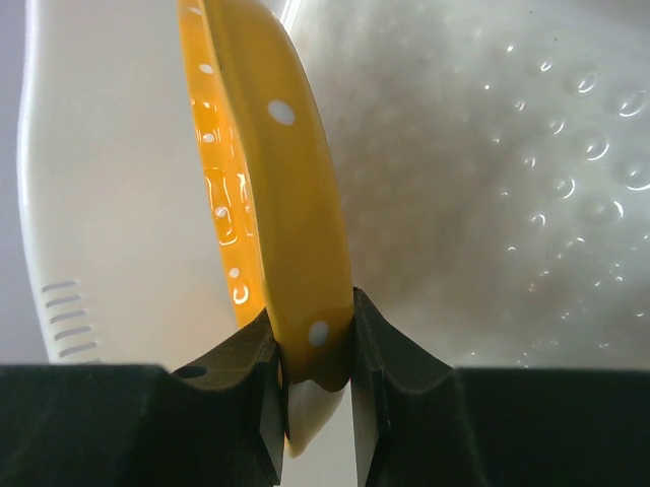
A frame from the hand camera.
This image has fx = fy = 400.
> What's the z-distance of pixel 143,214 from the camera?
0.281 metres.
> Does the camera see pixel 128,135 at a greater distance than pixel 544,213?
Yes.
> Which has the larger depth value, pixel 94,160 or pixel 591,164?
Pixel 94,160.
> How long would a straight line from pixel 347,228 to pixel 544,213 be?
0.108 metres.
